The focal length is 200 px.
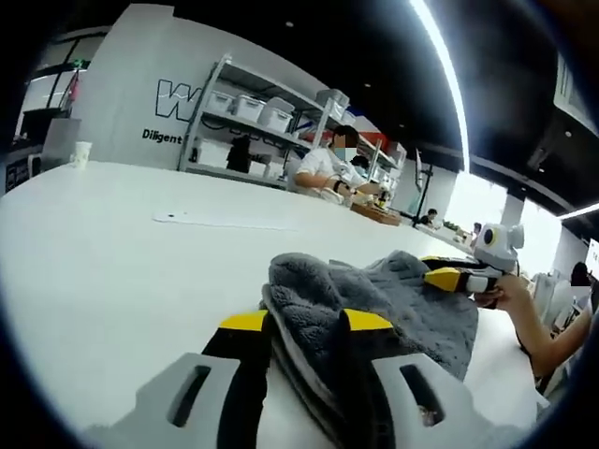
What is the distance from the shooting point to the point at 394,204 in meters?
5.263

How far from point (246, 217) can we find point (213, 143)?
6.455 feet

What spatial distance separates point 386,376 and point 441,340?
12.2 cm

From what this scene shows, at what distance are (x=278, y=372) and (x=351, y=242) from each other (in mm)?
403

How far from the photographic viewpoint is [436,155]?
14.931 feet

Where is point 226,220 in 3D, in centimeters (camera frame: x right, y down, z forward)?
(-14.4, -0.6, 35.8)

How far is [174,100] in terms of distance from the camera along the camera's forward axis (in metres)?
1.687

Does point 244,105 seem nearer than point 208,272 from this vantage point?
No

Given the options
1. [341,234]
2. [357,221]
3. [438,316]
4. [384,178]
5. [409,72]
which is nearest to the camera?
[438,316]

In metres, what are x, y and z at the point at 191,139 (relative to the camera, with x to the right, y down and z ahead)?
(-1.068, -0.800, 1.570)

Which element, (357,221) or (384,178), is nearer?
(357,221)

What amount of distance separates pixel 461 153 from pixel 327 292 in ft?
19.354

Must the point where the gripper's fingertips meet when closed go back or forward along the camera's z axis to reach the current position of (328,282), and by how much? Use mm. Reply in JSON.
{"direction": "forward", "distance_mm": 22}

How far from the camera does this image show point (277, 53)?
221.7 centimetres

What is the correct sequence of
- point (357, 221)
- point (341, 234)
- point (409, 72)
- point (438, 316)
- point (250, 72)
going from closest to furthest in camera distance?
point (438, 316) → point (341, 234) → point (357, 221) → point (250, 72) → point (409, 72)

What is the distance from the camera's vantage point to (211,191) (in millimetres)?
550

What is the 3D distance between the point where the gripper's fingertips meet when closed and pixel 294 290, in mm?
14

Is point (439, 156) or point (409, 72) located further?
point (439, 156)

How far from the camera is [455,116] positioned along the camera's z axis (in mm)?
2483

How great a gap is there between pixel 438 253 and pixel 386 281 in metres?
0.739

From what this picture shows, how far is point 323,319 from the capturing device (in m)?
0.113

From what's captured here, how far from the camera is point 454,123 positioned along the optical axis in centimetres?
274.0

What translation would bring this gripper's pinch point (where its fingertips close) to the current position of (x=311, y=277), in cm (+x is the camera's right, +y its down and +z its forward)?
(0.8, -1.1, 1.9)

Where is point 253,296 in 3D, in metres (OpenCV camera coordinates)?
(-0.048, 0.069, 0.177)

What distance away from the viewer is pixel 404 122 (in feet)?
11.928

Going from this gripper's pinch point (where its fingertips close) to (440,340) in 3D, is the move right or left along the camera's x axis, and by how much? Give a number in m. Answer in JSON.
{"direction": "right", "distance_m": 0.119}

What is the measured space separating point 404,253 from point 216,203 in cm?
40.8
